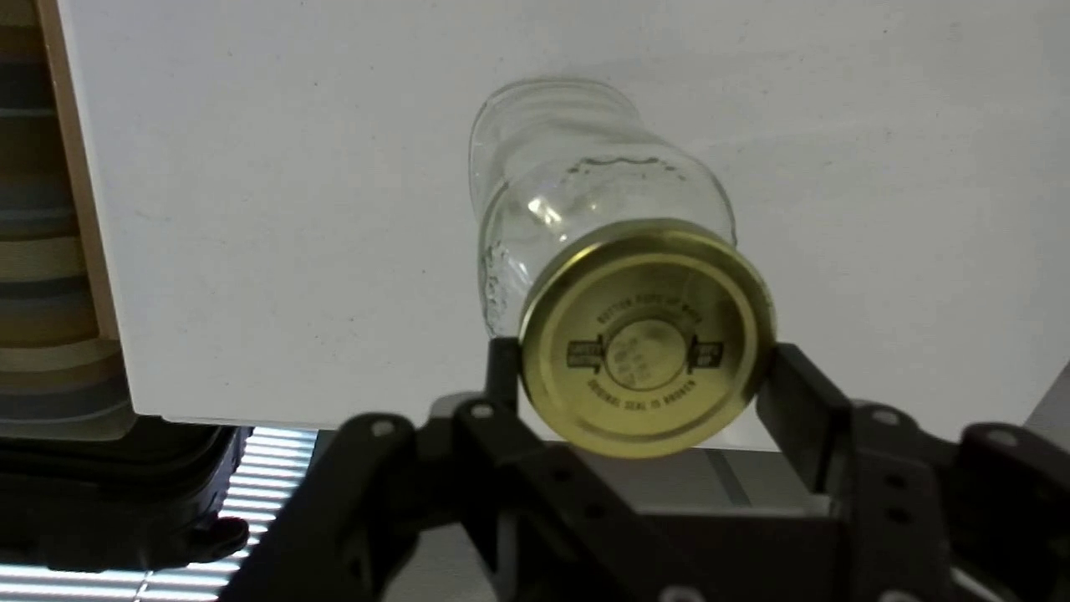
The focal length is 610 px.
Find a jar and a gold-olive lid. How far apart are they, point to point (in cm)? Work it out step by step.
Jar: pixel (622, 287), depth ≈ 15.1 cm
Gold-olive lid: pixel (648, 329), depth ≈ 15.6 cm
Difference across the image ≈ 1.3 cm
Depth difference = 15.6 - 15.1 = 0.5 cm
Total distance = sqrt(difference across the image^2 + depth difference^2) = sqrt(1.3^2 + 0.5^2) = 1.4 cm
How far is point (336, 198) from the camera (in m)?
0.308
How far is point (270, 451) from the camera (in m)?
0.956
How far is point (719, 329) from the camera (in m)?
0.156
